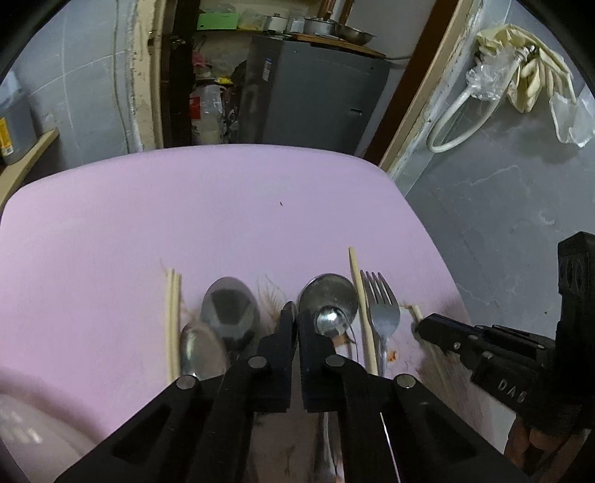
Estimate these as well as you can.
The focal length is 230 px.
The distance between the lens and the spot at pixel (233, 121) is 48.0 in.
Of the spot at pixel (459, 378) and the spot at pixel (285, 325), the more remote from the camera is the spot at pixel (459, 378).
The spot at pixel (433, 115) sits 18.7 in from the camera.
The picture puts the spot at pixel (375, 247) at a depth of 8.0 in.
